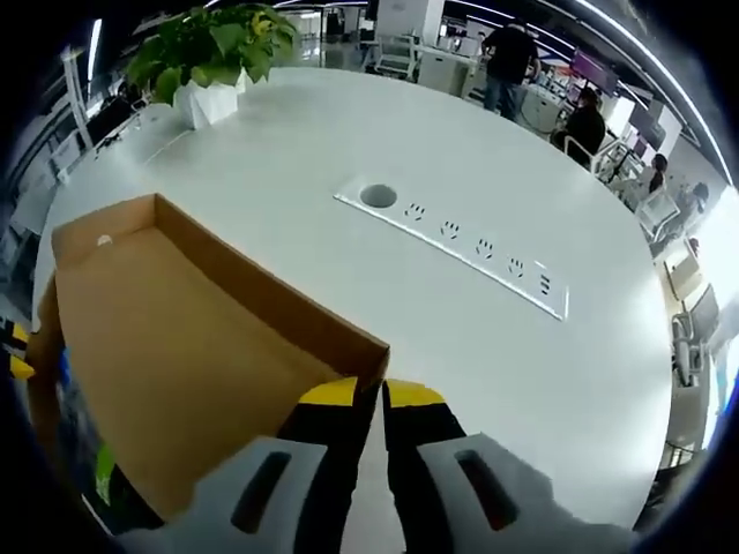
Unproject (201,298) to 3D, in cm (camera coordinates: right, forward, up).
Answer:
(-13.5, 16.1, -2.1)

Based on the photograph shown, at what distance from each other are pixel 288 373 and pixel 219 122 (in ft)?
1.742

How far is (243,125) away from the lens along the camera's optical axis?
1.193 ft

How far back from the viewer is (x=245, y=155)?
301 mm

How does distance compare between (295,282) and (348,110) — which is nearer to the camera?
(295,282)

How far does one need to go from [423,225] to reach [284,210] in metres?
0.147

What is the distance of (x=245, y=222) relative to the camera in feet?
0.754

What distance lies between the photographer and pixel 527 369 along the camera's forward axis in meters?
0.169

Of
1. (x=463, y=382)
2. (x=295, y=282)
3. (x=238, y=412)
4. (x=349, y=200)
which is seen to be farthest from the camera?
(x=349, y=200)

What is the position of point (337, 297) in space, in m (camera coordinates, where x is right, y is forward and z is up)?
(-0.026, 0.195, -0.020)

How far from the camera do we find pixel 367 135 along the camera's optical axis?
34.4 cm

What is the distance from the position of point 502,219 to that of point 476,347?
0.569 ft

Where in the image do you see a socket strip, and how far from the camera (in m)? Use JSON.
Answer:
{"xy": [463, 244], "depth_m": 0.237}

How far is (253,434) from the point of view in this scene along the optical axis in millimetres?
115

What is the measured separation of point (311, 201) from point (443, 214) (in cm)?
14.7

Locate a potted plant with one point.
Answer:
(209, 58)

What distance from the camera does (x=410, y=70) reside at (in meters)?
2.033

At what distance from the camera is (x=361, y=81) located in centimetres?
56.0

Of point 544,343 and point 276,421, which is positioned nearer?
point 276,421
